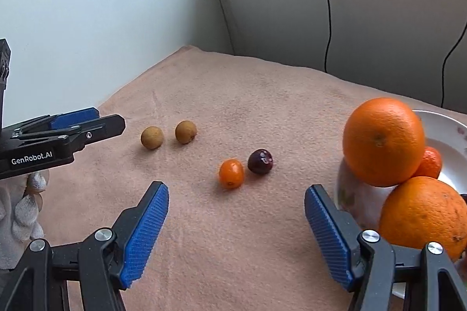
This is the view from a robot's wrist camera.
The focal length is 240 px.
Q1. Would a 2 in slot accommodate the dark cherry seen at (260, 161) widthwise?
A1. yep

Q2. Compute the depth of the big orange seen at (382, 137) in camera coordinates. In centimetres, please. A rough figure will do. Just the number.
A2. 13

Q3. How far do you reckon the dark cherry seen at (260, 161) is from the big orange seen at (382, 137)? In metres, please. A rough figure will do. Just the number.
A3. 0.12

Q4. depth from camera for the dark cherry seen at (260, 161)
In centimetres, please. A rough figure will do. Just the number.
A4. 22

